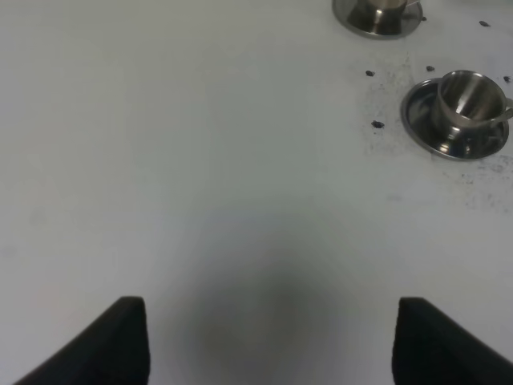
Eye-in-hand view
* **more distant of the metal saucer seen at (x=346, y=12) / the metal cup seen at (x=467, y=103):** The metal saucer
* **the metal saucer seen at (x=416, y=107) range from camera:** 43.9 centimetres
